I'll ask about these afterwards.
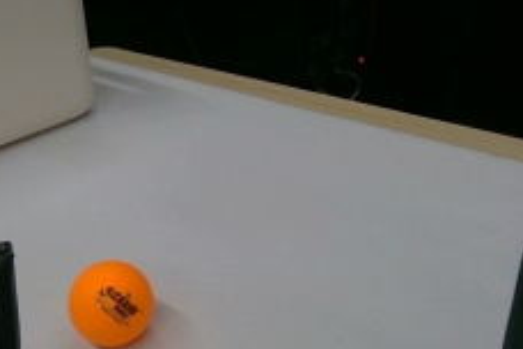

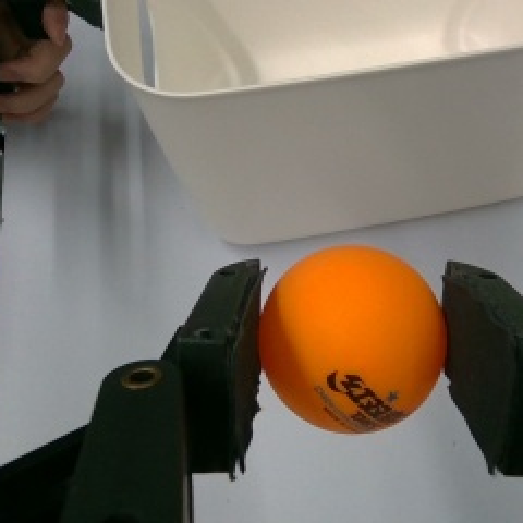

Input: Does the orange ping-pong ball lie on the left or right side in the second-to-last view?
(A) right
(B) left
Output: B
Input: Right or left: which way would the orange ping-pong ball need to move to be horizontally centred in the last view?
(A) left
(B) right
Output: A
